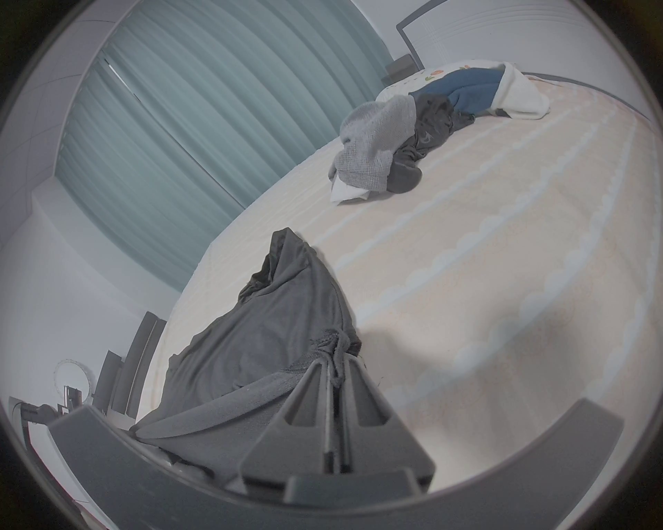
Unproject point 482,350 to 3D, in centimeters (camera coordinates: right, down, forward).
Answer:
(9.8, 5.5, 8.8)

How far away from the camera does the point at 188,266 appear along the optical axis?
1746mm

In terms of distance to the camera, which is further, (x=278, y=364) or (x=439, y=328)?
(x=278, y=364)

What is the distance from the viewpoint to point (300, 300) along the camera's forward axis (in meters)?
0.199

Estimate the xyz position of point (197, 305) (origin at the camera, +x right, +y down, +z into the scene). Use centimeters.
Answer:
(-44.4, 13.1, 50.1)

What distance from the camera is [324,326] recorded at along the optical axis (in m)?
0.158

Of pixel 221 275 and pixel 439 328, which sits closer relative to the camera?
pixel 439 328

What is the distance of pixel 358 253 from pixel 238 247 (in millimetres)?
498

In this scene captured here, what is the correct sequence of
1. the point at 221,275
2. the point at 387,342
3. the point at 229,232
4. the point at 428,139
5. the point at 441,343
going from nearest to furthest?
1. the point at 441,343
2. the point at 387,342
3. the point at 428,139
4. the point at 221,275
5. the point at 229,232

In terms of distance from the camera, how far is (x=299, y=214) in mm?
402

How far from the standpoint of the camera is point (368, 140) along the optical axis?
204 mm

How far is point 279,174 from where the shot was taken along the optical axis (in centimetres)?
131.2

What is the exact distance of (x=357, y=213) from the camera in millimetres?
265

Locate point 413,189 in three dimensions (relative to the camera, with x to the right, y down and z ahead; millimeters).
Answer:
(115, -105, 225)

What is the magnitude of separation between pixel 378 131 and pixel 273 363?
0.310 meters

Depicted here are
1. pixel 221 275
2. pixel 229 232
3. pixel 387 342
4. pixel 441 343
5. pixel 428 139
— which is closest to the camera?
pixel 441 343

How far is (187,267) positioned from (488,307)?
2449 mm

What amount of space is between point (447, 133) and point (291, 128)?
4.087 ft

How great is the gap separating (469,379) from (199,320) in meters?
0.551

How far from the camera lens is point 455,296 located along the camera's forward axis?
0.119m

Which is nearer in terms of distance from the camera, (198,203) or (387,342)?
(387,342)

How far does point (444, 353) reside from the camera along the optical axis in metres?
0.101

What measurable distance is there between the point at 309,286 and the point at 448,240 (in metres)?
0.152
